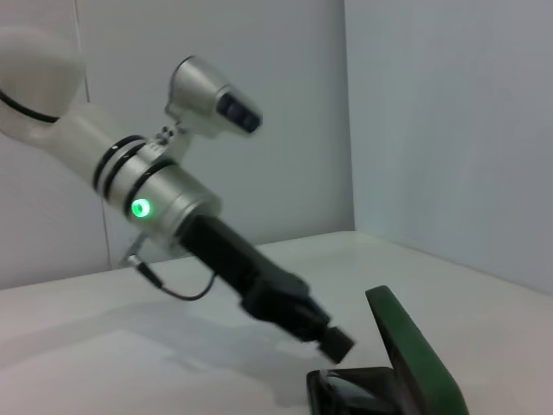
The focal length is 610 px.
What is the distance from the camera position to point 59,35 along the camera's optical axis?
68.4cm

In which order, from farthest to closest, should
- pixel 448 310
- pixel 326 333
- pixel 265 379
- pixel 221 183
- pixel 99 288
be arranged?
pixel 221 183 → pixel 99 288 → pixel 448 310 → pixel 265 379 → pixel 326 333

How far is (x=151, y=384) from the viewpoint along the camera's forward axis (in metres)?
0.47

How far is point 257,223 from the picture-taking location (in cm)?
86.8

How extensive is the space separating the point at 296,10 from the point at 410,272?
1.240 ft

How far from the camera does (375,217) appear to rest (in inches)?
33.40

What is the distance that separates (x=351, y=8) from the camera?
805 millimetres

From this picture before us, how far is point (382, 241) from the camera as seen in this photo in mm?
840

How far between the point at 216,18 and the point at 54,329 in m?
0.42

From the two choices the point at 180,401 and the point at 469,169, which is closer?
the point at 180,401

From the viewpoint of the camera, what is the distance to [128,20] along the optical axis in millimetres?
715

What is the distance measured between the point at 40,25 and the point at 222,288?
1.154 ft

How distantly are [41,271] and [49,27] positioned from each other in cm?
28.3

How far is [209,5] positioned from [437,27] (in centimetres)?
27.9

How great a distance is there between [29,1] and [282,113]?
13.43 inches

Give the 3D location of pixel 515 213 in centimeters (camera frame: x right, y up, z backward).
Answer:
(23.5, -0.6, -60.6)

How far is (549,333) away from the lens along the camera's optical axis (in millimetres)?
515

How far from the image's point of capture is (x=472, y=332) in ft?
1.73

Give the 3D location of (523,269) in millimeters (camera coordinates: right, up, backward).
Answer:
(246, -62, -613)

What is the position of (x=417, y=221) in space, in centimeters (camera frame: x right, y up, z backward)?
(17.4, -1.8, -75.8)

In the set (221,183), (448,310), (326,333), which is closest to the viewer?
(326,333)

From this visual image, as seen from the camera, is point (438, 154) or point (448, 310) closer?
point (448, 310)
